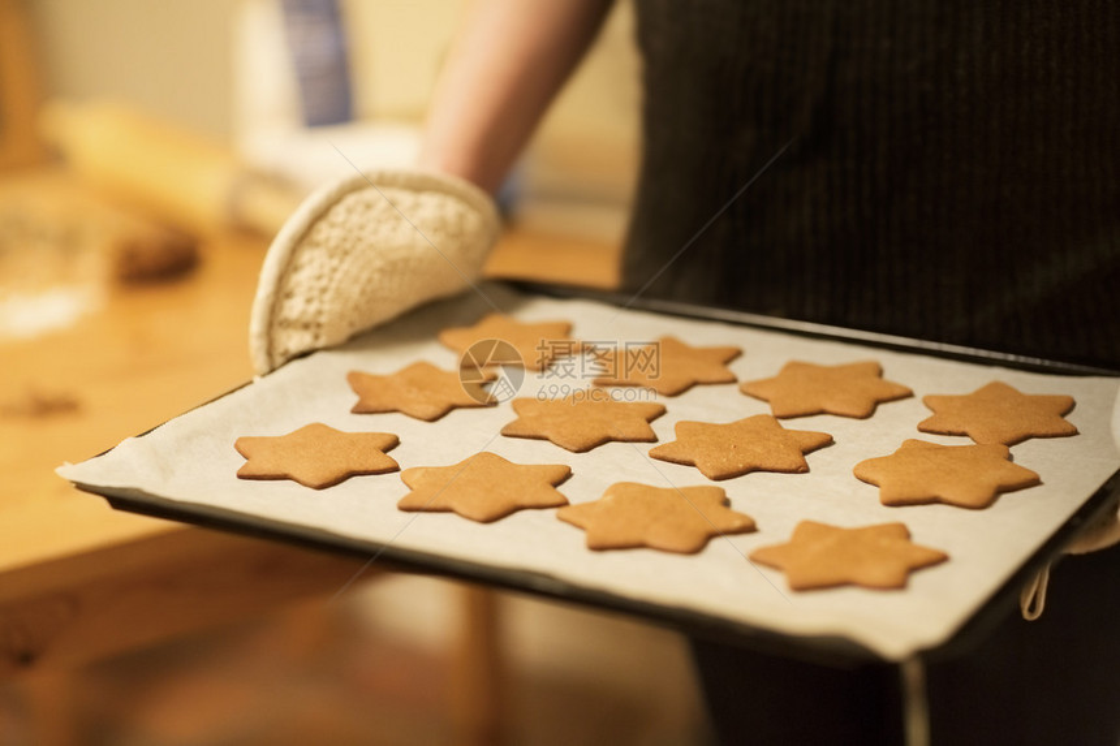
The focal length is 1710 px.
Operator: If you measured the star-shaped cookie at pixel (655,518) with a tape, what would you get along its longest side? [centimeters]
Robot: 9.2
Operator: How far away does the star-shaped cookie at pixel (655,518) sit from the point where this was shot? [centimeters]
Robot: 80.4
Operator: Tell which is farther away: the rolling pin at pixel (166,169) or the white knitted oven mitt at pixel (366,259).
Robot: rolling pin
